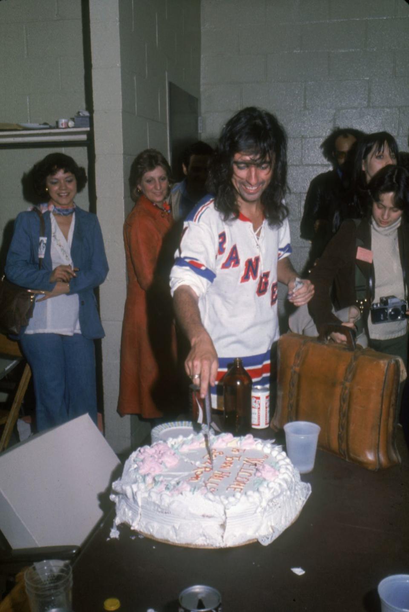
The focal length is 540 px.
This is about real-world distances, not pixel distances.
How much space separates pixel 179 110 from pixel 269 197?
8.33ft

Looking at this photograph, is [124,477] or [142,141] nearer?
[124,477]

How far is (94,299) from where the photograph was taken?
3.28m

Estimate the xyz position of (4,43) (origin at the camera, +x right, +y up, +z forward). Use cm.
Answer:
(-147, 193, 400)

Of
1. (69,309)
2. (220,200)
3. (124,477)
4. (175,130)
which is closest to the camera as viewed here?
(124,477)

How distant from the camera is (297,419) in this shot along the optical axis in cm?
161

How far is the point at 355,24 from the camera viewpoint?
4.50m

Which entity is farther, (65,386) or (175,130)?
(175,130)

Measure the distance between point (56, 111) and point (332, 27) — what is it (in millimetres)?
2386

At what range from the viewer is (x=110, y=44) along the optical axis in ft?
10.2

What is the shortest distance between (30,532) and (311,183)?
3825mm

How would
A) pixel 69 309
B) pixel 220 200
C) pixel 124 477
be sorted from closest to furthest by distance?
pixel 124 477 → pixel 220 200 → pixel 69 309

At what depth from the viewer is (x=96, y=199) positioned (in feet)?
11.0

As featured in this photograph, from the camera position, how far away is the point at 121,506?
122 cm

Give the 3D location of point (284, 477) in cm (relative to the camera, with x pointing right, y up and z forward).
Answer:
(19, -40, 126)

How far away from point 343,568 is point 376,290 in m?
1.55

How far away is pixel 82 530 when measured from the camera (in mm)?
1673

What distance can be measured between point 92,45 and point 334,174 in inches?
83.7

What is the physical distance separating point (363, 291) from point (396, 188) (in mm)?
461

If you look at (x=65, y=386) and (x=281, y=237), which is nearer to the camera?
(x=281, y=237)

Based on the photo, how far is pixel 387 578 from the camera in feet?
3.00

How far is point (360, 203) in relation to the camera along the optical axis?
104 inches

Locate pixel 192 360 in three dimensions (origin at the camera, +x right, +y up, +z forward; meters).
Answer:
(-0.03, -0.13, 1.31)
